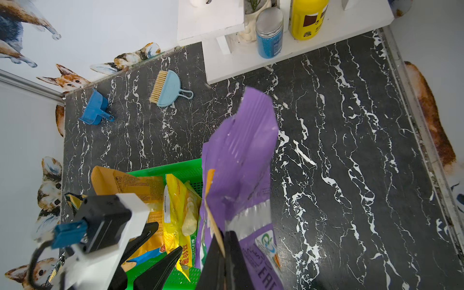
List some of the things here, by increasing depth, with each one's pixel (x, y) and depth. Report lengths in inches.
- white shelf: [217, 18]; 13.3 in
- yellow bottle: [307, 18]; 14.2 in
- blue can: [269, 25]; 14.6 in
- white shelf: [338, 24]; 16.1 in
- white plant pot: [249, 35]; 17.8 in
- light blue brush: [167, 88]; 21.7 in
- blue dustpan: [95, 109]; 24.6 in

